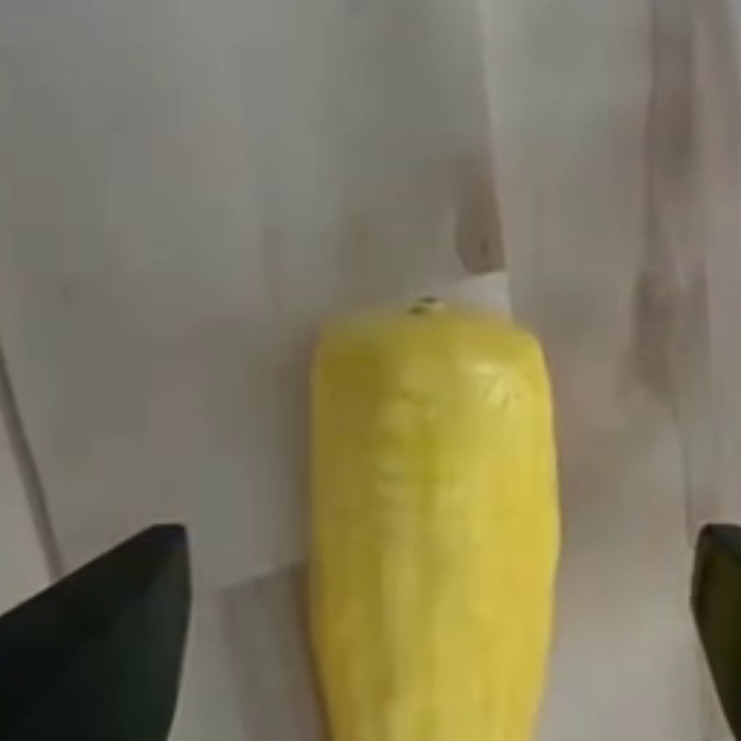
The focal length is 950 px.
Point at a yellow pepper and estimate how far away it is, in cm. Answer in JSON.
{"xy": [429, 597], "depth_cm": 14.1}
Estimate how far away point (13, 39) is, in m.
0.132
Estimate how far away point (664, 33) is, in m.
0.169
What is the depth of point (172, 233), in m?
0.147
